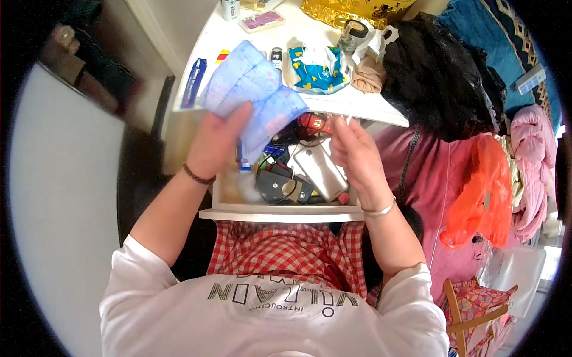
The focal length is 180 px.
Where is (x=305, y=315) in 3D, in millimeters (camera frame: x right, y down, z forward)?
(20, 181, 195)

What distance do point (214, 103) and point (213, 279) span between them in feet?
0.815

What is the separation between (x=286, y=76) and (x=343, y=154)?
16.1 cm

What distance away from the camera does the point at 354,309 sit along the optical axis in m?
0.204

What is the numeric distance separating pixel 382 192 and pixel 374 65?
0.259m

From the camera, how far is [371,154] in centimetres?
24.0

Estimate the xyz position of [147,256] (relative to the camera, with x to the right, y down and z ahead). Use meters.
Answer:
(-0.212, 0.114, 0.195)

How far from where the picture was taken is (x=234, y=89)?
0.203 m

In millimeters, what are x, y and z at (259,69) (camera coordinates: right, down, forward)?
(-36, -135, 193)

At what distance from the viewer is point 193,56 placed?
0.263 meters

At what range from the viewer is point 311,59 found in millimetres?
254

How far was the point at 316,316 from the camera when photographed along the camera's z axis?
0.641ft

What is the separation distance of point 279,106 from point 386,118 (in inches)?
8.80

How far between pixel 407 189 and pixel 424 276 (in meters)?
0.235

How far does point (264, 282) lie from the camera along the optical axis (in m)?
0.244

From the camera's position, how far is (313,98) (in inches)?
11.34

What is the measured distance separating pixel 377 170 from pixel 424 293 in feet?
0.707

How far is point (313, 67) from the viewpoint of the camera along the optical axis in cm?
25.9
